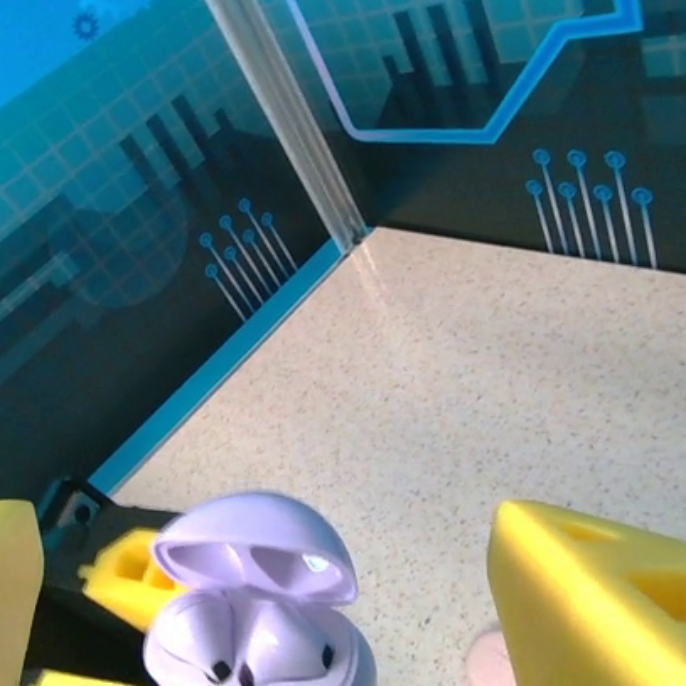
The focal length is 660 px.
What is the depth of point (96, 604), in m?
0.168
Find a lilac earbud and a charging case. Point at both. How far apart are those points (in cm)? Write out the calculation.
Lilac earbud: at (192, 627), depth ≈ 13.3 cm
Charging case: at (253, 550), depth ≈ 13.9 cm
Offset in the image plane ≈ 1.8 cm
Depth offset = 13.9 − 13.3 = 0.6 cm
Total distance = √(offset in the image plane² + depth offset²) = √(1.8² + 0.6²) = 1.9 cm
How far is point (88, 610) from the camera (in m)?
0.175
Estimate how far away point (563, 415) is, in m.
0.571
